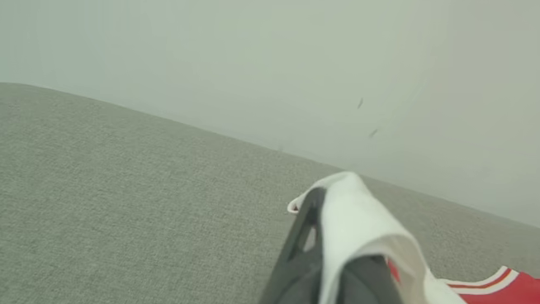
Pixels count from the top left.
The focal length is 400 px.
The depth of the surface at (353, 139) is 56 cm.
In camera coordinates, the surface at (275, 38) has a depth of 52 cm.
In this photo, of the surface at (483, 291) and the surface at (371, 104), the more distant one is the surface at (371, 104).
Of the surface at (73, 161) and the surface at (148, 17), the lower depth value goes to the surface at (73, 161).
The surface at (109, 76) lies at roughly 57 cm from the camera.
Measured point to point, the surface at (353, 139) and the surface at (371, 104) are 5 cm apart.
